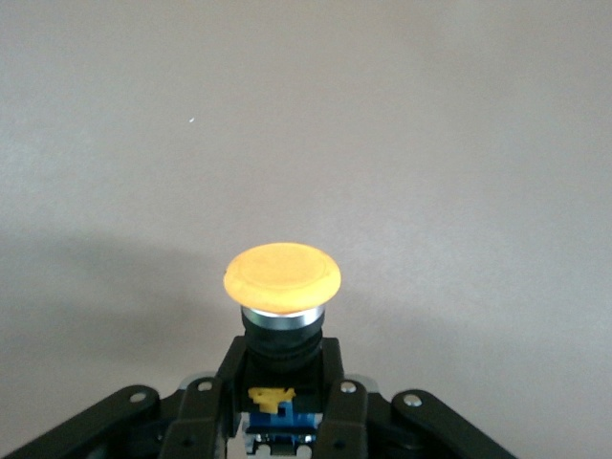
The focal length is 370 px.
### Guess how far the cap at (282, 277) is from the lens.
12.3 centimeters, roughly.

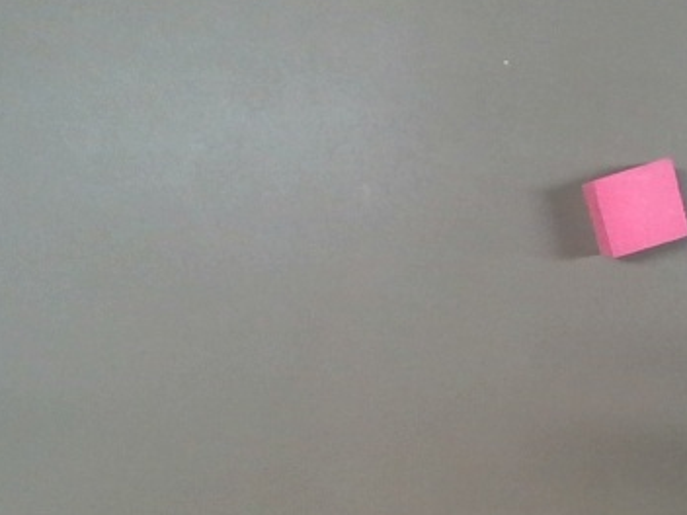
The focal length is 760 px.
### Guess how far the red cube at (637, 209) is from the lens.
53.4 centimeters, roughly.

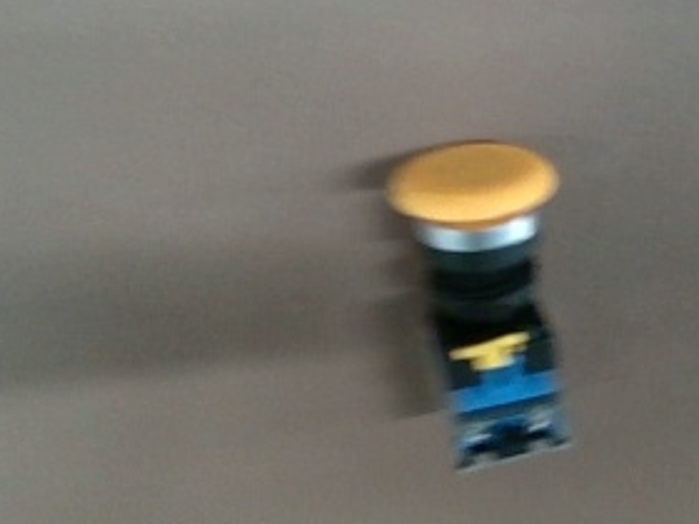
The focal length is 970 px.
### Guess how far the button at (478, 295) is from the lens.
23.4 centimeters, roughly.

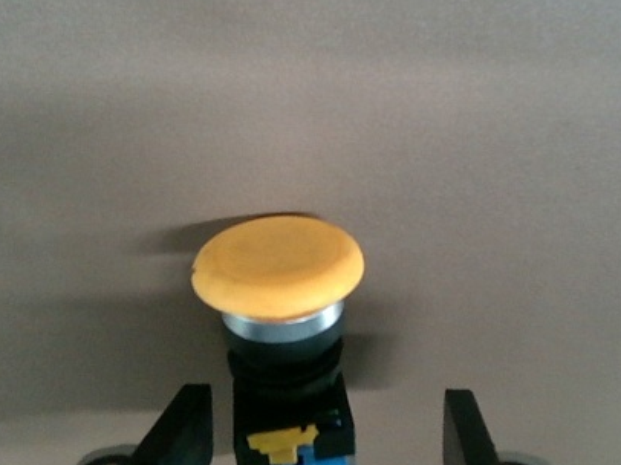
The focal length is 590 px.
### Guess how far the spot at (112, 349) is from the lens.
16.4 centimeters, roughly.

